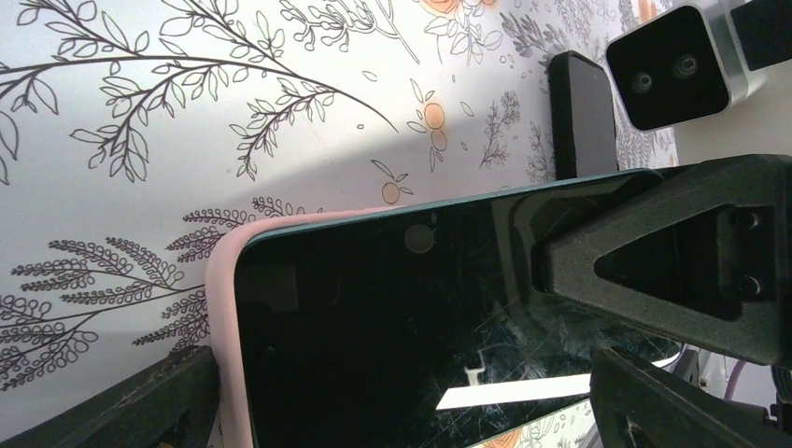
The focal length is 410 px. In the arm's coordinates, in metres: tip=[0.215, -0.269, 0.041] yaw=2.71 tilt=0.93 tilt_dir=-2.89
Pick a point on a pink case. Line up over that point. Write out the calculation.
Pink case: pixel (223, 336)
Where the gripper would land: (356, 356)
Error right in the image ≈ -0.031 m
Error up in the image ≈ 0.009 m
Image right, in the arm's axes = (cos(yaw), sin(yaw)) = (cos(2.71), sin(2.71)) = (-0.908, 0.418)
Image up, in the arm's axes = (-sin(yaw), cos(yaw)) = (-0.418, -0.908)
Move = error right × image right + error up × image up = -0.031 × (-0.908, 0.418) + 0.009 × (-0.418, -0.908) = (0.024, -0.021) m
Target = tip + move = (0.215, -0.269) + (0.024, -0.021) = (0.239, -0.290) m
Distance to move = √(0.024² + (-0.021)²) = 0.032 m
Lined up to begin with (within 0.02 m)? 0.032 ≥ 0.02, so no
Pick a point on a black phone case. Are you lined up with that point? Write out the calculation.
Black phone case: pixel (559, 64)
Where the gripper would land: (356, 356)
Error right in the image ≈ 0.162 m
Error up in the image ≈ 0.142 m
Image right, in the arm's axes = (cos(yaw), sin(yaw)) = (cos(2.71), sin(2.71)) = (-0.908, 0.418)
Image up, in the arm's axes = (-sin(yaw), cos(yaw)) = (-0.418, -0.908)
Move = error right × image right + error up × image up = 0.162 × (-0.908, 0.418) + 0.142 × (-0.418, -0.908) = (-0.206, -0.061) m
Target = tip + move = (0.215, -0.269) + (-0.206, -0.061) = (0.009, -0.330) m
Distance to move = √((-0.206)² + (-0.061)²) = 0.215 m
Lined up (within 0.02 m)? 0.215 ≥ 0.02, so no
